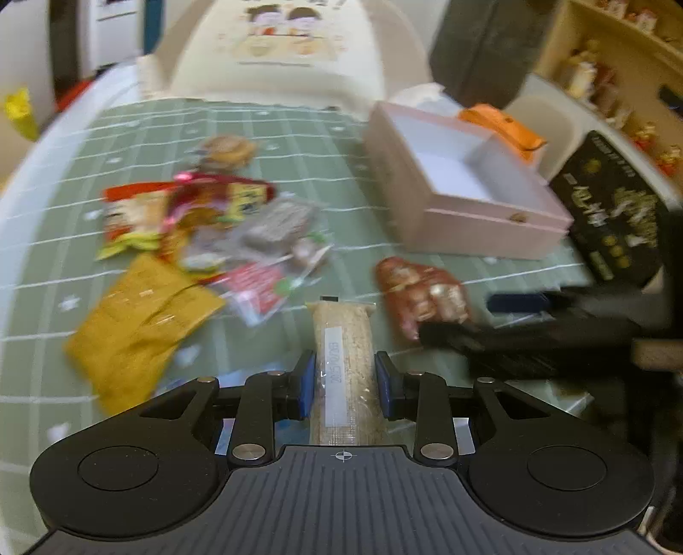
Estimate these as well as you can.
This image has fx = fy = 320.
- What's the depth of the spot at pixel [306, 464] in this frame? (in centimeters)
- 5.7 centimeters.
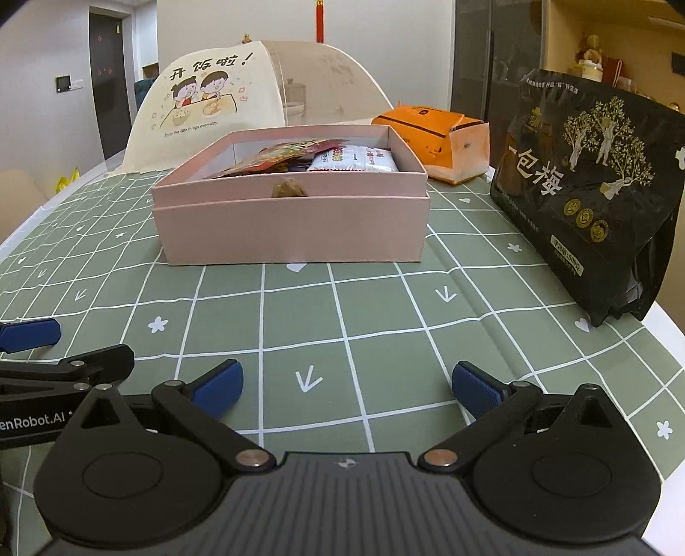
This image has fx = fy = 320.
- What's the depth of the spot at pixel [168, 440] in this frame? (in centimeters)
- 5.5 centimeters.
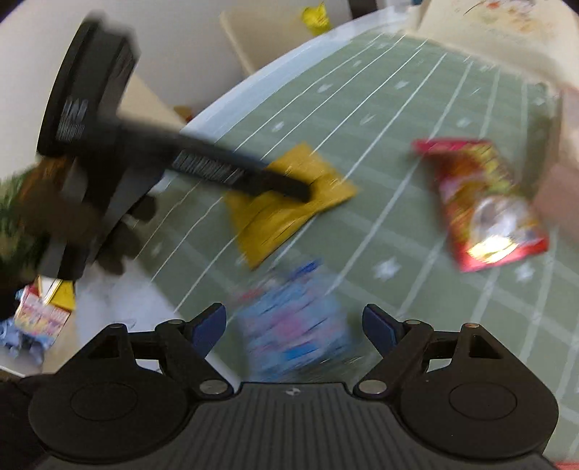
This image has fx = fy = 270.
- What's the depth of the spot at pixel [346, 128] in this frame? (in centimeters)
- 25.9 centimeters.
